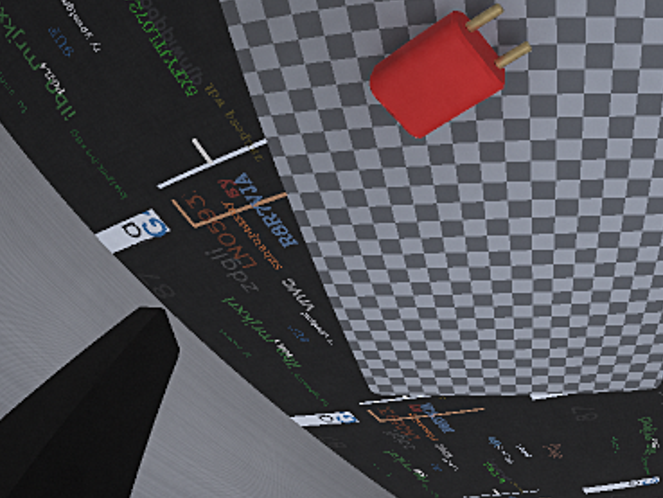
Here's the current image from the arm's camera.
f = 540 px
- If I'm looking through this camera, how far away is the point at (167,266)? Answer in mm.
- 359 millimetres
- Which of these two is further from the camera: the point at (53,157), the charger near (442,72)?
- the point at (53,157)
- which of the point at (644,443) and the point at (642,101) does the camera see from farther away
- the point at (644,443)
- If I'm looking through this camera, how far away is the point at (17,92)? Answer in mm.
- 278 millimetres
